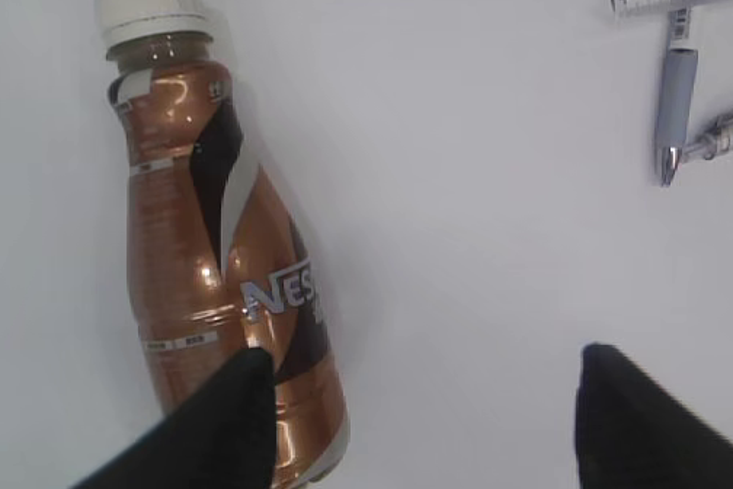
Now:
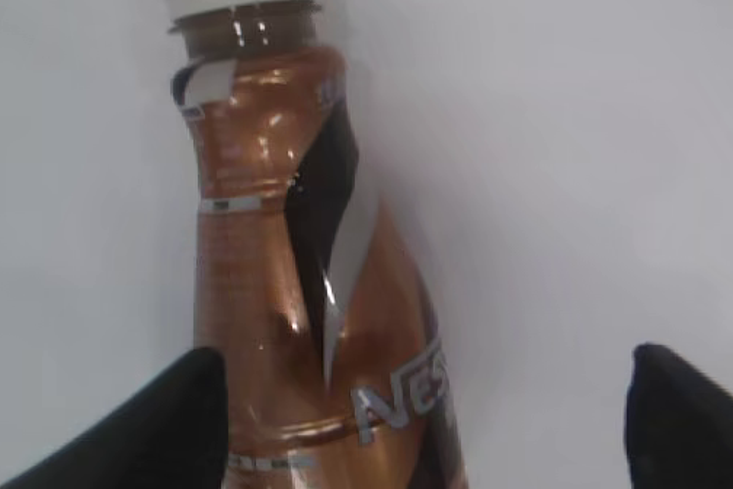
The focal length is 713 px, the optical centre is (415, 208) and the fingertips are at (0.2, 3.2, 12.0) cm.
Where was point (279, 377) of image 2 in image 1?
[189, 280]
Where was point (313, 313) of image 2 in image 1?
[212, 234]
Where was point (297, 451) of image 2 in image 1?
[204, 330]
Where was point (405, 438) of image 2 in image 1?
[281, 321]
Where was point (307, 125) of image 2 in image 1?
[204, 111]
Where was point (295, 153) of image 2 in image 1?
[196, 128]
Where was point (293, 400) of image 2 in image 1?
[199, 295]
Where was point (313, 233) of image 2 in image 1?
[209, 181]
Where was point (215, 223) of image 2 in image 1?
[141, 180]
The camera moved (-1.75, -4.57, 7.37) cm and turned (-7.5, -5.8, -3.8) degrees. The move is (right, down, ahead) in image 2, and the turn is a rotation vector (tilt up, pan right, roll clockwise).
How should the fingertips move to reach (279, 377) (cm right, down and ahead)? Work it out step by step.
In image 1: (189, 280)
Lens distortion: small
With the camera's turn undone = (189, 280) rotated by (7.5, 5.8, 3.8) degrees = (266, 173)
Shift in y = 173 − 377 = -204 px
Pixels from centre = 173 − 208 = -35 px
Depth = (focal length × move down − pixels from centre × move ahead) ÷ shift = (713 × (-4.57) − (-35) × 7.37) ÷ (-204) = (-3258.41 − (-257.95)) ÷ (-204) = -3000.46 ÷ (-204) = 14.7 cm
Right of the camera = (x − centre x) × depth ÷ focal length = (279 − 415) × 14.7 ÷ 713 = -2.8 cm
Down from the camera = (y − centre y) × depth ÷ focal length = (377 − 208) × 14.7 ÷ 713 = 3.5 cm
From the fingertips = (right, down, depth) − fingertips = (-2.8, 3.5, 14.7) − (0.2, 3.2, 12.0) = (-3.0, 0.3, 2.7) cm
Would closing now pinch that exact spot? no
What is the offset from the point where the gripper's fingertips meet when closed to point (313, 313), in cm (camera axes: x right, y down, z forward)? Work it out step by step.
In image 1: (212, 234)
Lens distortion: small
With the camera's turn undone = (212, 234) rotated by (7.5, 5.8, 3.8) degrees = (289, 130)
Shift in y = 130 − 313 = -183 px
Pixels from centre = 130 − 208 = -78 px
Depth = (focal length × move down − pixels from centre × move ahead) ÷ shift = (713 × (-4.57) − (-78) × 7.37) ÷ (-183) = (-3258.41 − (-574.86)) ÷ (-183) = -2683.55 ÷ (-183) = 14.7 cm
Right of the camera = (x − centre x) × depth ÷ focal length = (313 − 415) × 14.7 ÷ 713 = -2.1 cm
Down from the camera = (y − centre y) × depth ÷ focal length = (313 − 208) × 14.7 ÷ 713 = 2.2 cm
From the fingertips = (right, down, depth) − fingertips = (-2.1, 2.2, 14.7) − (0.2, 3.2, 12.0) = (-2.3, -1.0, 2.7) cm
Would closing now pinch that exact spot? no
